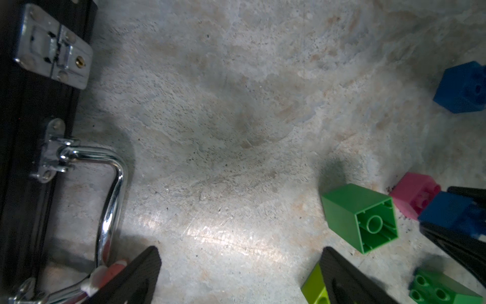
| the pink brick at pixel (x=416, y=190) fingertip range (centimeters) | 18 |
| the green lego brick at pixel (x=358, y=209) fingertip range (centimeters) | 9 |
